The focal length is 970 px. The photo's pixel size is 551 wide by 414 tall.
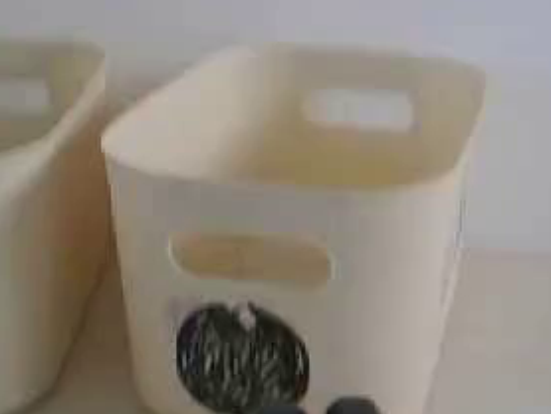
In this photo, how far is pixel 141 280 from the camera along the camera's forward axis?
45.8 cm

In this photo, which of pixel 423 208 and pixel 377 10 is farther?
pixel 377 10

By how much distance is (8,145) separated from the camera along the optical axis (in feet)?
2.298

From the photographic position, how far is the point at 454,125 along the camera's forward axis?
2.095 ft

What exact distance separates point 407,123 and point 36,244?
0.903 feet

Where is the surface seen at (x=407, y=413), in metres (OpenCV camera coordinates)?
(0.069, 0.108, 0.508)

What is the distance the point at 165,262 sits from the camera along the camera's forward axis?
45.2cm

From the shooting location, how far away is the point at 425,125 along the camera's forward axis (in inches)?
25.60

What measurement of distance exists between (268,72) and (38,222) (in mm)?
222

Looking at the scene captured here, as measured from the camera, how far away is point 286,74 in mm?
652

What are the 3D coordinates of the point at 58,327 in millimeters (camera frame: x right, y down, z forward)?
(-116, 65, 532)

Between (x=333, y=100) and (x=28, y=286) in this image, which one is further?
(x=333, y=100)

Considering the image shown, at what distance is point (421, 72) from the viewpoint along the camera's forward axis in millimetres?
643

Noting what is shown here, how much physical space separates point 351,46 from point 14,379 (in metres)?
0.302

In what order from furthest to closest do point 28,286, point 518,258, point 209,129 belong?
point 518,258 → point 209,129 → point 28,286

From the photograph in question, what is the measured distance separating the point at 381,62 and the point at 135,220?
10.15 inches

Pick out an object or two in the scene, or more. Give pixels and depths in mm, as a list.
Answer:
- circle bin [286,230]: 439 mm

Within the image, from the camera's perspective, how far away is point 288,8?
25.34 inches
